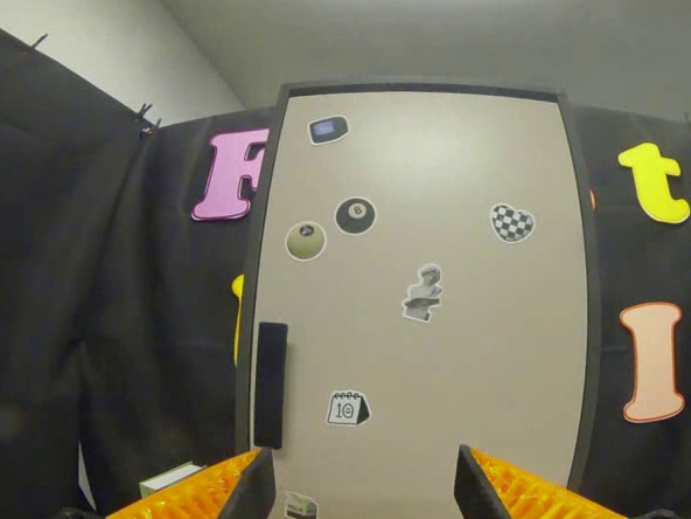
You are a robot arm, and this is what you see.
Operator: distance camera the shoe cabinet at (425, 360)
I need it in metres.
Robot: About 0.35 m.
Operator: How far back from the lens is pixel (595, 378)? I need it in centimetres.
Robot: About 30 cm.
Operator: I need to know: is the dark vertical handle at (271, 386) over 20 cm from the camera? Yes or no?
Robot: Yes.
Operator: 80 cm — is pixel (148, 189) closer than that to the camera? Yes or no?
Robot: No.
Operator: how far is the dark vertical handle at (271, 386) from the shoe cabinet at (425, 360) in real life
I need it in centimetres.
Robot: About 15 cm.
